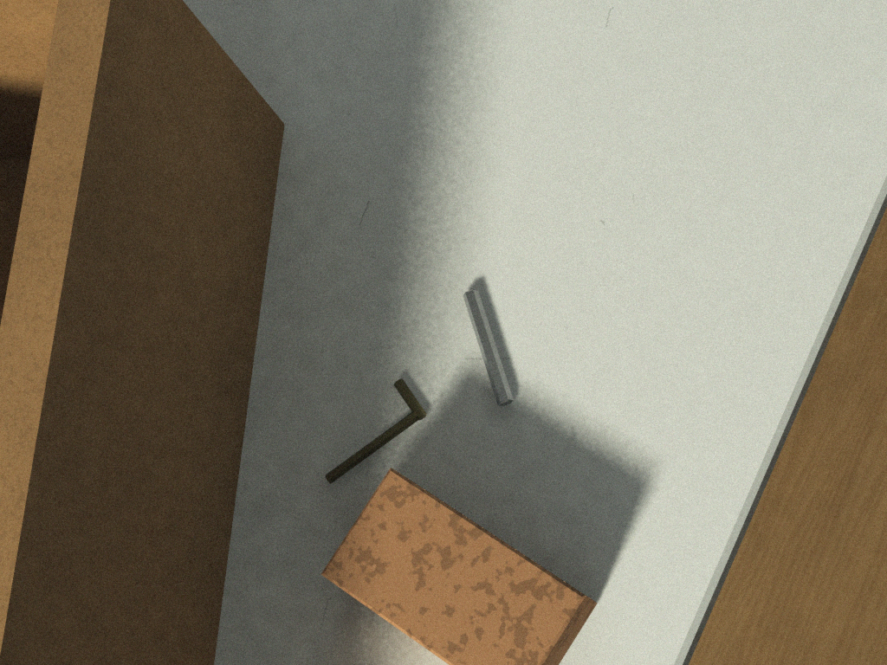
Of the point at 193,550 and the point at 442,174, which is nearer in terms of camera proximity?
the point at 193,550

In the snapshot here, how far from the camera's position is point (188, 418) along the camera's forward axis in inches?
14.99

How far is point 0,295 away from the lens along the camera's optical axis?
45.0 centimetres

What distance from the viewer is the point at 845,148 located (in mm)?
402

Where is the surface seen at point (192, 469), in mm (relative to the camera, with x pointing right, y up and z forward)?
(-71, -39, 385)

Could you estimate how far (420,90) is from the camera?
1.439ft

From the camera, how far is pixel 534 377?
0.405m

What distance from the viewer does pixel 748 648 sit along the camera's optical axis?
119.0 cm

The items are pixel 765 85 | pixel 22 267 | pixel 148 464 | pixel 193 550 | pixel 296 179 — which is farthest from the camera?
pixel 296 179

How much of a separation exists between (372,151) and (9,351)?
16.1 centimetres

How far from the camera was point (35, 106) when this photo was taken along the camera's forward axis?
1.359ft

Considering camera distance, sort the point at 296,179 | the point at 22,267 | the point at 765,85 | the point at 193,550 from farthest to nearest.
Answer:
the point at 296,179
the point at 765,85
the point at 193,550
the point at 22,267

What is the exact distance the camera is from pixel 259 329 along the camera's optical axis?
42.9 cm

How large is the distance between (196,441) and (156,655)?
0.197ft

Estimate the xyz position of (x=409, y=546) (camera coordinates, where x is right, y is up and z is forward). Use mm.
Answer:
(-9, -58, 371)

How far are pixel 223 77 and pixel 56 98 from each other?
0.261 feet

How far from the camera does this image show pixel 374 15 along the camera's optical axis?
17.70 inches

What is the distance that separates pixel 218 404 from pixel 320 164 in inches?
3.50

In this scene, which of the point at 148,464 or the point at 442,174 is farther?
the point at 442,174

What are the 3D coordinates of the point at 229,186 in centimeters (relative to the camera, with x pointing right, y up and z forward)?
(-6.3, 4.3, 40.4)

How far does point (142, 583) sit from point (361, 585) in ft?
0.192

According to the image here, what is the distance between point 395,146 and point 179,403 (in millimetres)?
115
